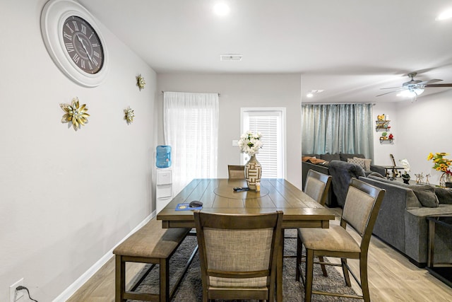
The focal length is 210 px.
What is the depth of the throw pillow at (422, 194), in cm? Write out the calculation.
Edge pixels: (408, 185), (438, 206)
Actual size: about 38.5 cm
Apparent size = sqrt((438 - 408)^2 + (206 - 185)^2) = 37 px
Depth = focal length * actual size / apparent size = 210 * 38.5 / 37 = 218.5 cm
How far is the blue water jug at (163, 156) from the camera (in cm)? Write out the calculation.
Edge pixels: (163, 145), (163, 168)
Actual size: about 41.5 cm
Apparent size = 168 - 145 = 23 px
Depth = focal length * actual size / apparent size = 210 * 41.5 / 23 = 378.9 cm
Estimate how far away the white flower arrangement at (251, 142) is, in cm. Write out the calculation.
Edge pixels: (250, 130), (250, 156)
Actual size: about 24.3 cm
Apparent size = 156 - 130 = 26 px
Depth = focal length * actual size / apparent size = 210 * 24.3 / 26 = 196.3 cm
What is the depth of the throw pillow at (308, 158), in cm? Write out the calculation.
Edge pixels: (301, 158), (315, 158)
Actual size: about 38.2 cm
Apparent size = 315 - 301 = 14 px
Depth = focal length * actual size / apparent size = 210 * 38.2 / 14 = 573.0 cm
